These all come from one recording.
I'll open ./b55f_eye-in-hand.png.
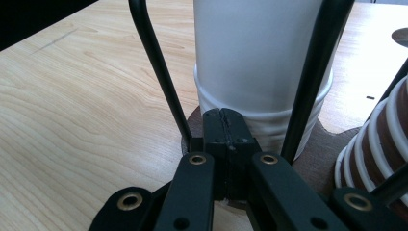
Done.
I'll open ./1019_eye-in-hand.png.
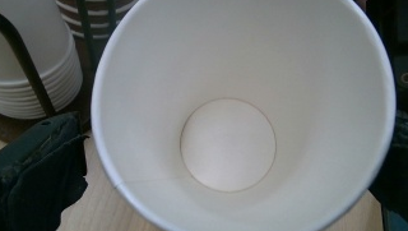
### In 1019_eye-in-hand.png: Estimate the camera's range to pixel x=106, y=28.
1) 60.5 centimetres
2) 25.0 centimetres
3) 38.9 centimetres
2) 25.0 centimetres

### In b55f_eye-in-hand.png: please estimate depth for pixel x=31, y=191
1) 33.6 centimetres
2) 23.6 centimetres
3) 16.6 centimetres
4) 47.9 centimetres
3) 16.6 centimetres

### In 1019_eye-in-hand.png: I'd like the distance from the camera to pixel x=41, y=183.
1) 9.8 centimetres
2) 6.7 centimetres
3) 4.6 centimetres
2) 6.7 centimetres

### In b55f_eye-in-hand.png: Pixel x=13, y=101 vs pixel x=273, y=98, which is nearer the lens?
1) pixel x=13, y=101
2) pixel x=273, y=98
2) pixel x=273, y=98

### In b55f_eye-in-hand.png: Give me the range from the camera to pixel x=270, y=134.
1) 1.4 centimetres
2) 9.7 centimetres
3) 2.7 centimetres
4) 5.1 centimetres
2) 9.7 centimetres

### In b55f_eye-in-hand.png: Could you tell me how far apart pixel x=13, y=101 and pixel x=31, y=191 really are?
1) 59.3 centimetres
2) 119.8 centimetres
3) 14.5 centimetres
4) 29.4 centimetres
3) 14.5 centimetres

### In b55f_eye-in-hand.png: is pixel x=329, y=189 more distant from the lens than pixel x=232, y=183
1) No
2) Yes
2) Yes

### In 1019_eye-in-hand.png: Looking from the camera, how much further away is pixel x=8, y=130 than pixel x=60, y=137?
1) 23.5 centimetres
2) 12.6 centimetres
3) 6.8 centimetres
2) 12.6 centimetres

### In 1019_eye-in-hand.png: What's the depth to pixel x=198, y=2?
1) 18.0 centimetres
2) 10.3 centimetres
2) 10.3 centimetres

